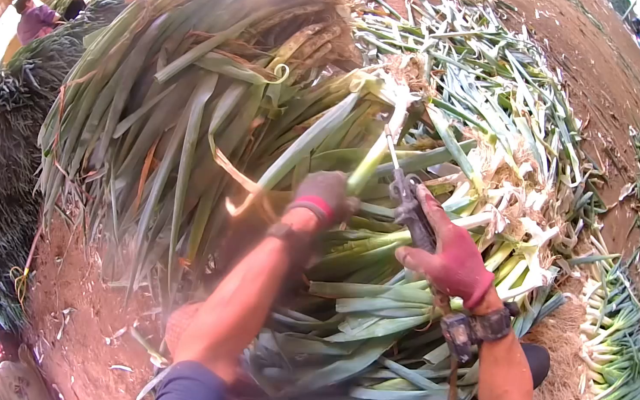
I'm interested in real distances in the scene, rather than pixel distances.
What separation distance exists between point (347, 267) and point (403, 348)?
0.19 meters

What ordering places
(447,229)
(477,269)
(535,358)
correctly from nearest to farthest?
(477,269) < (447,229) < (535,358)

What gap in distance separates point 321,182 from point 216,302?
0.22 meters

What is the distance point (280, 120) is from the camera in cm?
52.5

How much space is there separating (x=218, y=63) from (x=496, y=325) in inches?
23.31

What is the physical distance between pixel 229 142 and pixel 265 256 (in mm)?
215

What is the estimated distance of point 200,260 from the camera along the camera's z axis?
44.4 cm

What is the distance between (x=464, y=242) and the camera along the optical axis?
28.2cm

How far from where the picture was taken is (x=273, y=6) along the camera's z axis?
490 millimetres

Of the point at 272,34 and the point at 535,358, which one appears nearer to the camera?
the point at 535,358

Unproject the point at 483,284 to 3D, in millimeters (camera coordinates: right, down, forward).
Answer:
(191, 96, 254)

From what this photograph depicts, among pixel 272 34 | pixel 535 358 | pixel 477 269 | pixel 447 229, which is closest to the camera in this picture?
pixel 477 269

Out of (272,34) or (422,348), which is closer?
(422,348)

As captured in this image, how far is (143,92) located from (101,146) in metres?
0.13

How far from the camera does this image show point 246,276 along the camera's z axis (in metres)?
0.29

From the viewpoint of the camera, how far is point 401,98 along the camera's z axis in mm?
513

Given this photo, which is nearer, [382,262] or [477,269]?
[477,269]

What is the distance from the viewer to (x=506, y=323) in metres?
0.23

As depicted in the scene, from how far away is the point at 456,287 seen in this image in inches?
10.45

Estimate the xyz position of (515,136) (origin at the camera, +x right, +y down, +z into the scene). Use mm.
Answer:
(539, -180, 567)

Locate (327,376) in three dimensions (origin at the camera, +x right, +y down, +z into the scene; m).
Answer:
(0.014, 0.270, 0.338)

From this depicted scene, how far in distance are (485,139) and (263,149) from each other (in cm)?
52.4

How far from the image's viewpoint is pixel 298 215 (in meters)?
0.35
